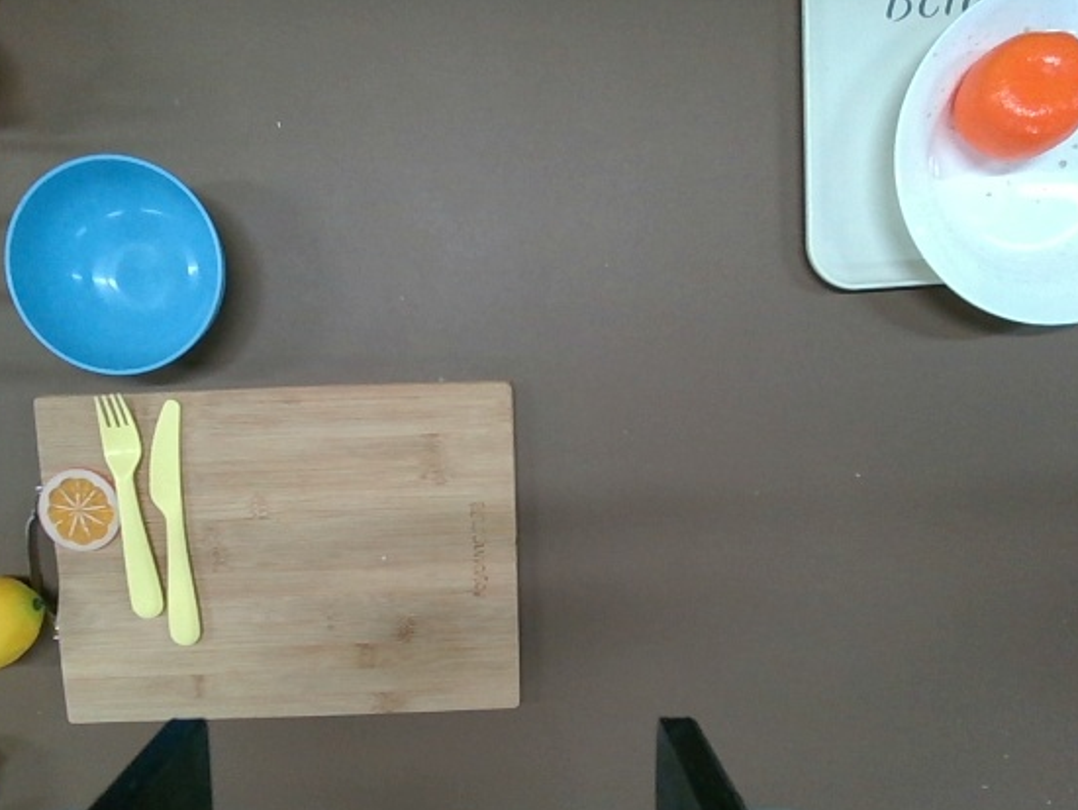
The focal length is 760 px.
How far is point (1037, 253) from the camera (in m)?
0.54
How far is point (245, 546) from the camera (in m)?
0.54
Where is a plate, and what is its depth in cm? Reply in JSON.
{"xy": [1010, 232], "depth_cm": 53.5}
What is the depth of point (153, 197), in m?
0.49
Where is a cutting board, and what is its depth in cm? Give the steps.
Location: (351, 508)
Edge pixels: (57, 559), (513, 544)
Size in the image = √((513 − 57)² + (559 − 544)²) = 456 px
Physical size ≈ 32.3 cm
Depth = focal length × physical size ÷ size in the image = 760 × 32.3 ÷ 456 = 53.8 cm
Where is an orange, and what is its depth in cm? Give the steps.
Location: (1031, 91)
Edge pixels: (985, 52), (1067, 134)
Size in the image = √((1067 − 985)² + (134 − 52)²) = 116 px
Physical size ≈ 7.5 cm
Depth = focal length × physical size ÷ size in the image = 760 × 7.5 ÷ 116 = 49.1 cm
